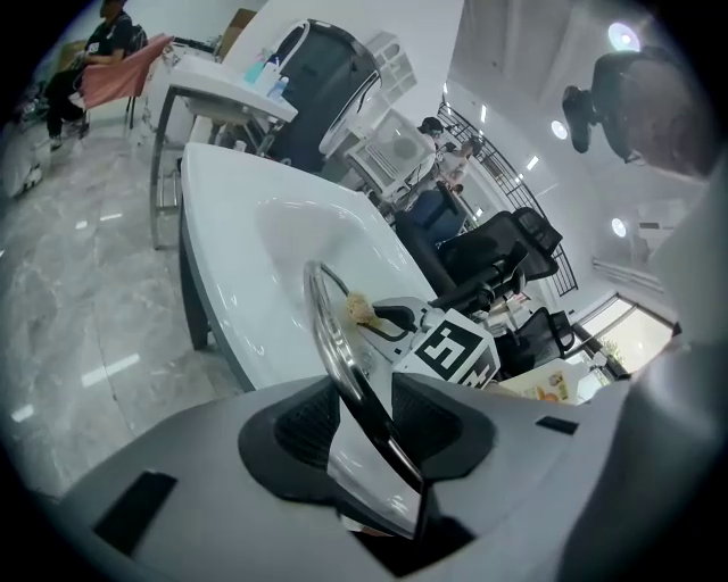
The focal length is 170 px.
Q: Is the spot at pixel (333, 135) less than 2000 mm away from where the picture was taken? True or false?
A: True
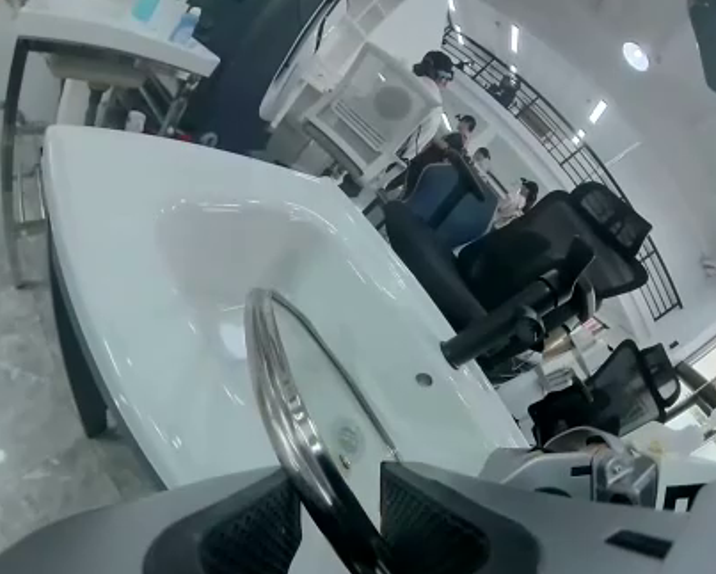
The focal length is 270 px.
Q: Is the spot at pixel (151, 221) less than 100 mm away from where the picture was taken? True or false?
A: False
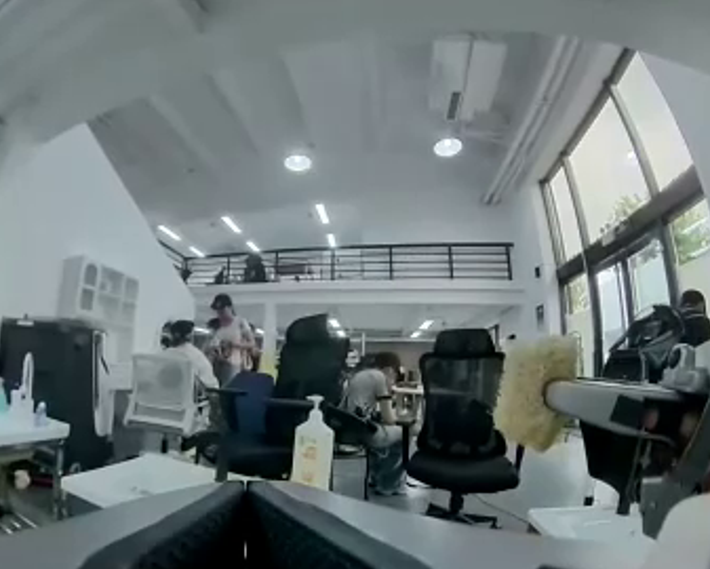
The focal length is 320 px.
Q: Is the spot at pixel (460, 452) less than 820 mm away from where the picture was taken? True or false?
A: False
